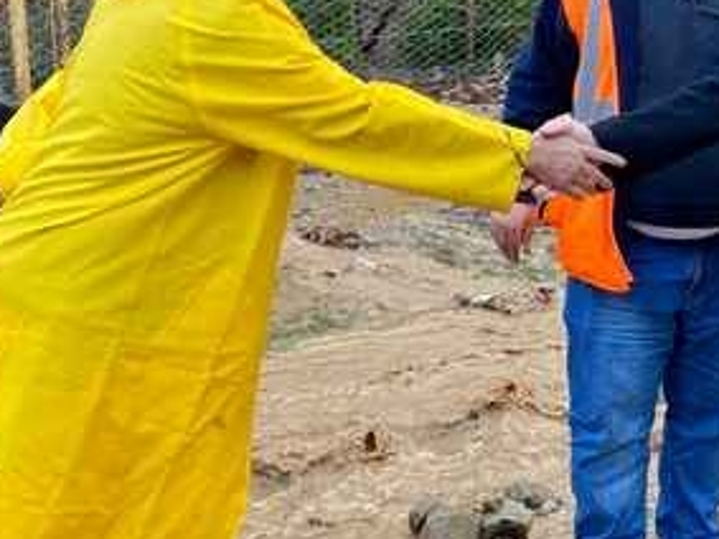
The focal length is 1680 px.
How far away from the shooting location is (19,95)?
12.6 meters

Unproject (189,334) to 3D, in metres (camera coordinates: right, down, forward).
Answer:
(-0.33, 0.12, 3.27)

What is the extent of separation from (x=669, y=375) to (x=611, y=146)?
2.58 feet

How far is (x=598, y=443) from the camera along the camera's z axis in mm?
4195

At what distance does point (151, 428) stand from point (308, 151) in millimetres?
614

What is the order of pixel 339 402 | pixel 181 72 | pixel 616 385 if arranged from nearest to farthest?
pixel 181 72, pixel 616 385, pixel 339 402

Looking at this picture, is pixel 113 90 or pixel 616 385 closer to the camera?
pixel 113 90

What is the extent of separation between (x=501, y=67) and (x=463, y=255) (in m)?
5.68

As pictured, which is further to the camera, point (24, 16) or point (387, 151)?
point (24, 16)

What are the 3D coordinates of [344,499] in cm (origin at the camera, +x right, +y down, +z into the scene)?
(-5, 77, 569)

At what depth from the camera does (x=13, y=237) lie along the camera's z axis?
3.26m

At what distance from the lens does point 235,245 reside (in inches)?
130

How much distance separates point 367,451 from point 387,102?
289cm

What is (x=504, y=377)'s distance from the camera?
273 inches

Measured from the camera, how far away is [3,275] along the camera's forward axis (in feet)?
10.6

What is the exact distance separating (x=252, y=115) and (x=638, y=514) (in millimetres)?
1665

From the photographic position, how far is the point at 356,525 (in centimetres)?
545

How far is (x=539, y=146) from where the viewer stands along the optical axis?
3.71 m

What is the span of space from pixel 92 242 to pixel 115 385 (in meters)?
0.27

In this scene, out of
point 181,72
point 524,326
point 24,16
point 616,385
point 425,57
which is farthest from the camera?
point 425,57

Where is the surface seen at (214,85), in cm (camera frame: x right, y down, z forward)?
(-27, -35, 318)

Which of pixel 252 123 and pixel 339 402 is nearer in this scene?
pixel 252 123

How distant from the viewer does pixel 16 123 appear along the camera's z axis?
380 cm
